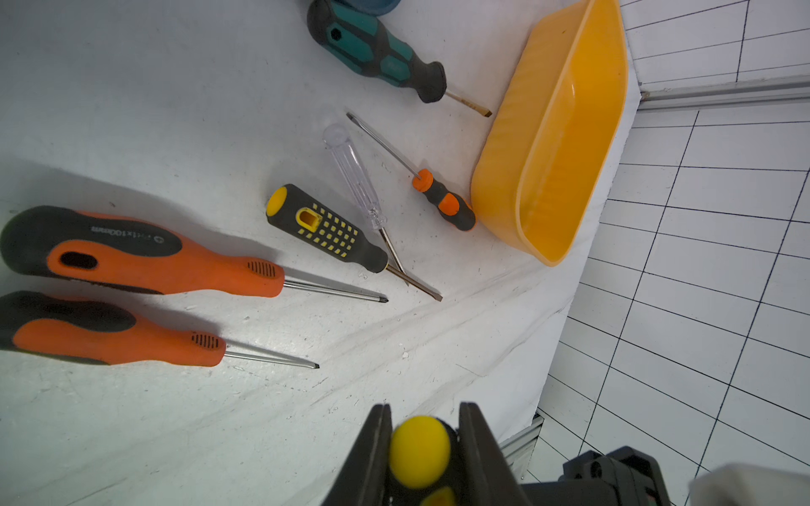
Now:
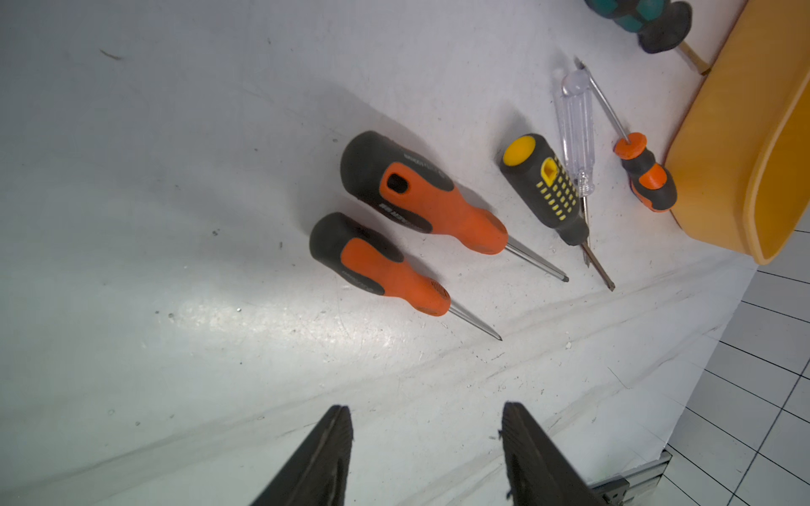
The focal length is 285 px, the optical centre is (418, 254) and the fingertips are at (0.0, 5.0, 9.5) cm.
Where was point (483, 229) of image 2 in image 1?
[241, 279]
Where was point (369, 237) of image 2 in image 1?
[69, 312]
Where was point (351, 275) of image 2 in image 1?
[46, 356]
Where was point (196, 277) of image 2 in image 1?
out of view
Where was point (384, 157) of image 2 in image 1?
[56, 236]
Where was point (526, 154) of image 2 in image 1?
[278, 206]
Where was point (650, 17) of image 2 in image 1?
[402, 78]
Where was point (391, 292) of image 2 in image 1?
[121, 360]
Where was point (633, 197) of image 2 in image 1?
[443, 220]
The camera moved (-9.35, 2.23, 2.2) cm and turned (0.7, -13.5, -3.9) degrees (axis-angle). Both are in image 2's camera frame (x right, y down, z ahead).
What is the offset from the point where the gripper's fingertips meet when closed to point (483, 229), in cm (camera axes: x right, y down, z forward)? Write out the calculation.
Same point in image 1: (241, 279)
Lens distortion: small
With the camera's turn undone = (241, 279) rotated by (-0.7, 13.5, 3.9) degrees = (322, 271)
Parallax in x = 322 − 483 = -161 px
Pixels from centre = 322 − 418 = -96 px
Depth = (focal length × move right − pixels from centre × move ahead) ÷ parallax = (285 × (-9.35) − (-96) × 2.2) ÷ (-161) = (-2664.75 − (-211.2)) ÷ (-161) = -2453.55 ÷ (-161) = 15.2 cm
Right of the camera = (x − centre x) × depth ÷ focal length = (483 − 418) × 15.2 ÷ 285 = 3.5 cm
Down from the camera = (y − centre y) × depth ÷ focal length = (229 − 254) × 15.2 ÷ 285 = -1.3 cm
From the fingertips = (right, down, depth) − fingertips = (3.5, -1.3, 15.2) − (0.0, 5.0, 9.5) = (3.5, -6.3, 5.7) cm
Is that point where the fingertips would close? no
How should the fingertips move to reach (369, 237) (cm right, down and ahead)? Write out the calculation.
Same point in image 1: (69, 312)
Lens distortion: small
With the camera's turn undone = (69, 312) rotated by (-0.7, 13.5, 3.9) degrees = (198, 286)
Parallax in x = 198 − 369 = -171 px
Pixels from centre = 198 − 418 = -220 px
Depth = (focal length × move right − pixels from centre × move ahead) ÷ parallax = (285 × (-9.35) − (-220) × 2.2) ÷ (-171) = (-2664.75 − (-484)) ÷ (-171) = -2180.75 ÷ (-171) = 12.8 cm
Right of the camera = (x − centre x) × depth ÷ focal length = (369 − 418) × 12.8 ÷ 285 = -2.2 cm
Down from the camera = (y − centre y) × depth ÷ focal length = (237 − 254) × 12.8 ÷ 285 = -0.8 cm
From the fingertips = (right, down, depth) − fingertips = (-2.2, -0.8, 12.8) − (0.0, 5.0, 9.5) = (-2.2, -5.8, 3.3) cm
Is that point where the fingertips would close? no
